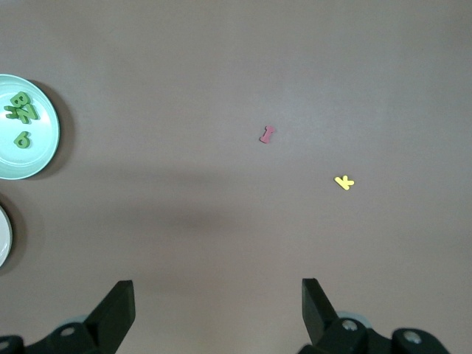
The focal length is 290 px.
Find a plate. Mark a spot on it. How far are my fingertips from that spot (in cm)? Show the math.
Where the fingertips would meet: pixel (218, 282), depth ≈ 16.4 cm
Plate: pixel (28, 139), depth ≈ 55.9 cm
Ahead = object depth - fingertip depth = 55.9 - 16.4 = 39.5 cm
Right of the fingertips ≈ -40.3 cm
Down from the fingertips ≈ -13.6 cm
Straight-line distance = √(ahead² + right² + down²) = √(39.5² + (-40.3)² + (-13.6)²) = 58.0 cm
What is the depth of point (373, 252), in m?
0.573
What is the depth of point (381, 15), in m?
0.519
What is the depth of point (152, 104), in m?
0.550
